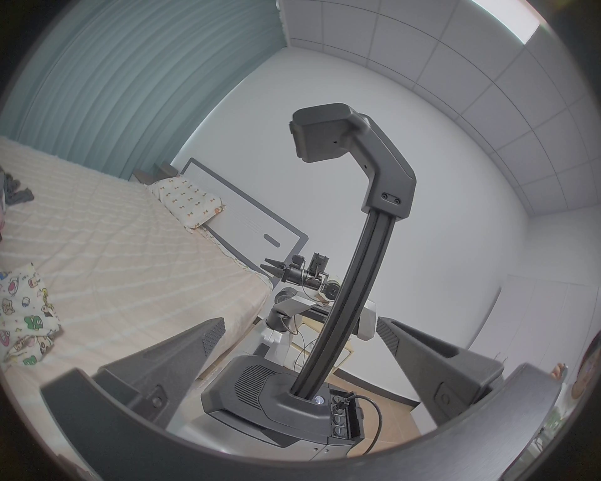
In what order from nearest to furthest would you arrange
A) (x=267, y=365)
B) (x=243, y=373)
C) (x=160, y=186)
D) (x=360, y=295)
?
(x=360, y=295) < (x=243, y=373) < (x=267, y=365) < (x=160, y=186)

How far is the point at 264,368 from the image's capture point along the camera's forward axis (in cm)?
27.9

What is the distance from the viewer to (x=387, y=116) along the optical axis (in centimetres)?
118.1

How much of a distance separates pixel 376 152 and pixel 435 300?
1521mm

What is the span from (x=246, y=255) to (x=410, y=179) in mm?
1245

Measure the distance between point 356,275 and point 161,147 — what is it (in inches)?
84.96

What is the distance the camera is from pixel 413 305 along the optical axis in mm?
1114

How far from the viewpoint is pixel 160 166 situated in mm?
1325

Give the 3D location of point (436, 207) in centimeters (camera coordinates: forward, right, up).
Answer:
(111.9, 117.7, 27.8)

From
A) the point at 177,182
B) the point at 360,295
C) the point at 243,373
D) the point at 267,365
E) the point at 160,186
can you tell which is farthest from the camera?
the point at 177,182

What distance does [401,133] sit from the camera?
1157 mm

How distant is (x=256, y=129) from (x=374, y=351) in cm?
231.3

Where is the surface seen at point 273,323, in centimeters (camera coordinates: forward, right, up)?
(53.4, -9.5, -29.4)

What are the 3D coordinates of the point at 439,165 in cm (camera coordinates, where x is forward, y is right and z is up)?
(111.3, 129.0, 69.0)

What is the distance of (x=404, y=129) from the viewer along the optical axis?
3.780 feet

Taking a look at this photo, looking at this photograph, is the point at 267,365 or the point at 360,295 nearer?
the point at 360,295

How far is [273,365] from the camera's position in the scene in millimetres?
299

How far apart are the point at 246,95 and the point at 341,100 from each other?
1.037 meters

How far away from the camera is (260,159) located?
131.5cm

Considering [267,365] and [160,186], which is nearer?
[267,365]

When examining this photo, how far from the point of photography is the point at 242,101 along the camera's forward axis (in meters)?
1.387

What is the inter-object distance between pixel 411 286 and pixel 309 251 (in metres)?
0.885
